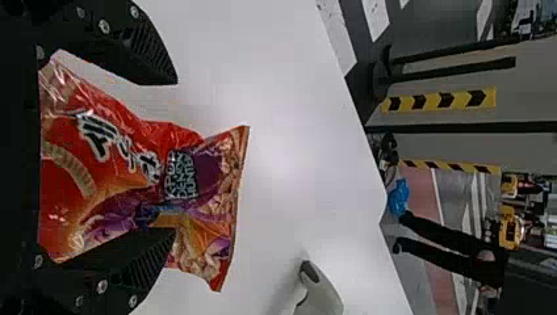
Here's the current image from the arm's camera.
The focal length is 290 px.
est. distance the spot at pixel (289, 202) to the red snack bag at pixel (132, 158):
270 millimetres
the spot at pixel (70, 138) distance from lens:
191 millimetres
straight-line distance the spot at pixel (451, 76) to the spot at pixel (340, 143):
2104 millimetres
spatial distance the spot at pixel (283, 294) to the spot at pixel (70, 138):
376 millimetres
Euclidean distance the spot at pixel (459, 281) to the spot at pixel (553, 138):
4224 millimetres
farther from lens, the red snack bag at pixel (132, 158) or the spot at pixel (283, 294):
the spot at pixel (283, 294)
viewer distance to the spot at pixel (340, 143):
553 millimetres
